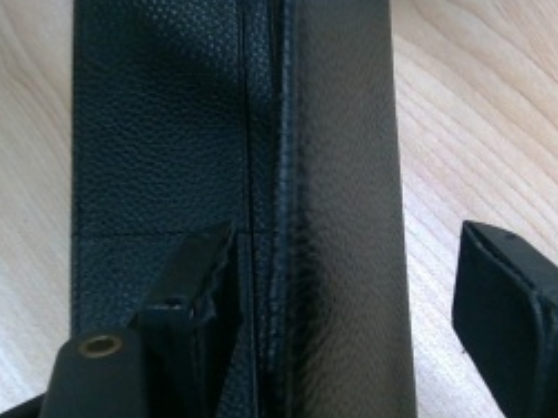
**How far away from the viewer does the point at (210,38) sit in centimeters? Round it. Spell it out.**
sixteen centimetres

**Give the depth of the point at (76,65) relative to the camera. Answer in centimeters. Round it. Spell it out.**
seventeen centimetres

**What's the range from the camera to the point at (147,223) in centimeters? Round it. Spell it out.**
fifteen centimetres

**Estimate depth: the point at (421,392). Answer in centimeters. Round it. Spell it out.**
fifteen centimetres

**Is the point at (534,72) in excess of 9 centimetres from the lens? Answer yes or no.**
yes

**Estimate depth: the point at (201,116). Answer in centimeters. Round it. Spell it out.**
sixteen centimetres

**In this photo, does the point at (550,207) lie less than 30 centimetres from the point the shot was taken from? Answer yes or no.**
yes

